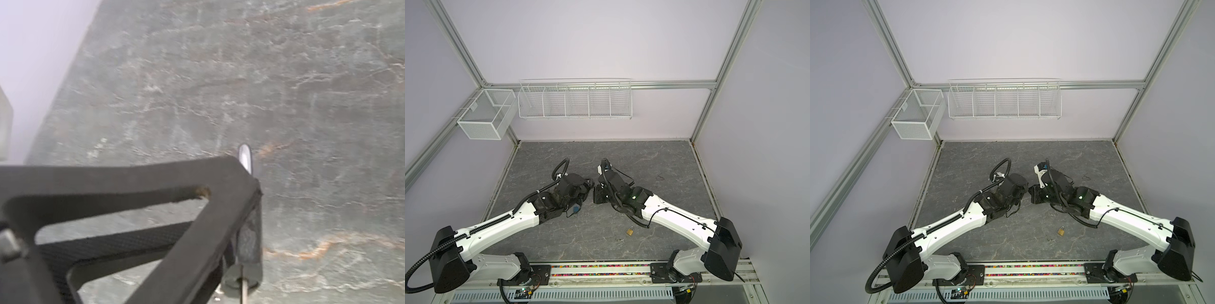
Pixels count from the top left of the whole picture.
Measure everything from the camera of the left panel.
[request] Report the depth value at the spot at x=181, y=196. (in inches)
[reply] 3.7 in
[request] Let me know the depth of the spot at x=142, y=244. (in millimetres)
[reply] 121 mm
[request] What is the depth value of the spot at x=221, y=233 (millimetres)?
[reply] 86 mm
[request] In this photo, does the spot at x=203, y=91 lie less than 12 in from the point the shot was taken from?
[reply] No
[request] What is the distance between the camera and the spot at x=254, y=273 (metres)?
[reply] 0.094 m
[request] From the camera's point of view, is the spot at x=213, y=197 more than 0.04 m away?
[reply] Yes
